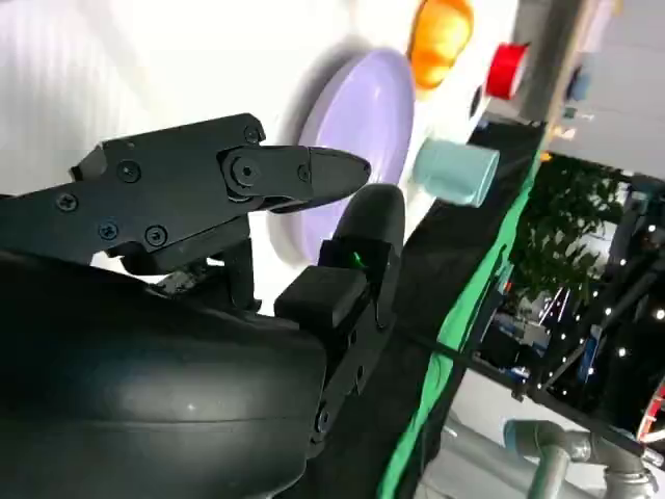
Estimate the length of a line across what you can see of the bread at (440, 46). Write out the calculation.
Physical size ≈ 5.8 cm
Edge pixels: (408, 46), (466, 46)
Size in the image = 466 - 408 = 58 px
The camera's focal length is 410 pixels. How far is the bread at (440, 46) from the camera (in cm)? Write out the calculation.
Distance from the camera = focal length * physical size / size in the image = 410 * 5.8 / 58 = 41.0 cm
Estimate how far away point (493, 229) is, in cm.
102.8
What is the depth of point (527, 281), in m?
4.055
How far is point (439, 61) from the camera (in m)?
0.404
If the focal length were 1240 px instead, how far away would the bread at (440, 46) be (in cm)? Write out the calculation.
Distance from the camera = focal length * physical size / size in the image = 1240 * 5.8 / 58 = 124.0 cm
